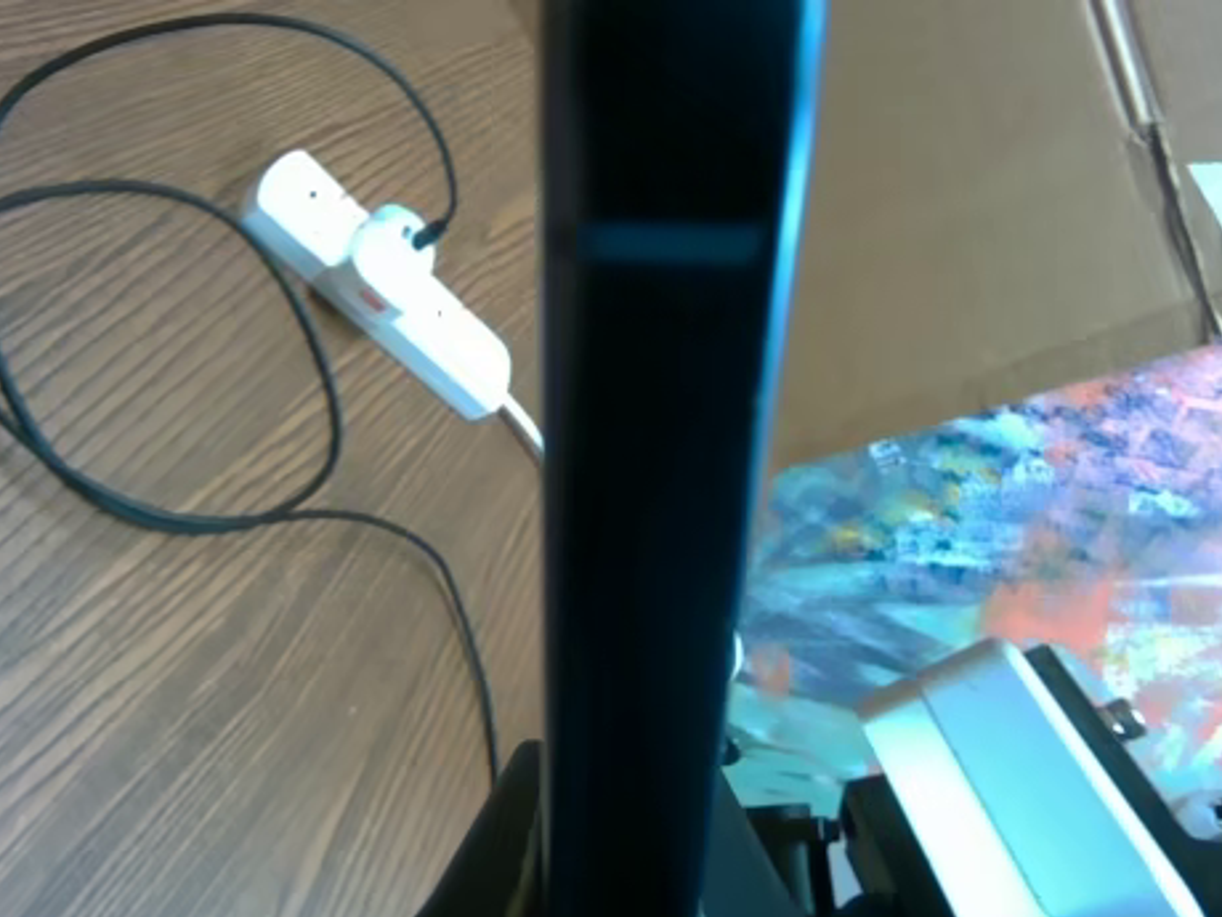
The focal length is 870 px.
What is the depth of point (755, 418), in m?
0.046
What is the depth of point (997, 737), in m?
0.106
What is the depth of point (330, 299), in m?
0.527
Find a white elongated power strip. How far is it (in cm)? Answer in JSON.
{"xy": [344, 243], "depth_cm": 50.9}
